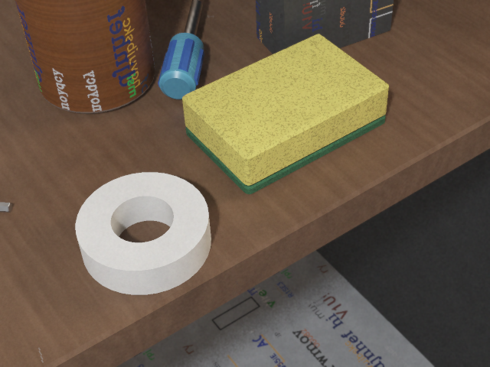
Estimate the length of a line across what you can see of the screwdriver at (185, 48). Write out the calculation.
Real size ≈ 2.2 cm
Edge pixels: (169, 44), (203, 53)
Size in the image = √((203 − 169)² + (53 − 44)²) = 35 px
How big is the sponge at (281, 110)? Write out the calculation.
Real size ≈ 10.5 cm
Edge pixels: (204, 151), (364, 67)
Size in the image = √((364 − 204)² + (151 − 67)²) = 181 px
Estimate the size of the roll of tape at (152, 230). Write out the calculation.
Real size ≈ 6.5 cm
Edge pixels: (80, 249), (208, 217)
Size in the image = √((208 − 80)² + (249 − 217)²) = 132 px
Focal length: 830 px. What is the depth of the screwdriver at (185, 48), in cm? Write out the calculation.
Depth = focal length × real size ÷ size in the image = 830 × 2.2 ÷ 35 = 52.2 cm
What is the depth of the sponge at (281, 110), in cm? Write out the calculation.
Depth = focal length × real size ÷ size in the image = 830 × 10.5 ÷ 181 = 48.1 cm
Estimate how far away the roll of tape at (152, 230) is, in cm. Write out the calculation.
Depth = focal length × real size ÷ size in the image = 830 × 6.5 ÷ 132 = 40.9 cm
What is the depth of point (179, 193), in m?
0.434
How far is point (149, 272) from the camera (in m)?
0.401
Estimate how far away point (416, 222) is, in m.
1.147
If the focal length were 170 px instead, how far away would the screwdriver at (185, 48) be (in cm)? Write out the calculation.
Depth = focal length × real size ÷ size in the image = 170 × 2.2 ÷ 35 = 10.7 cm
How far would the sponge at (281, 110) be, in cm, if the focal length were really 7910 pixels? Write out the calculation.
Depth = focal length × real size ÷ size in the image = 7910 × 10.5 ÷ 181 = 458.9 cm
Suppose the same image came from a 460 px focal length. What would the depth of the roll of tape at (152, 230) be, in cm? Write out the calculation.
Depth = focal length × real size ÷ size in the image = 460 × 6.5 ÷ 132 = 22.7 cm
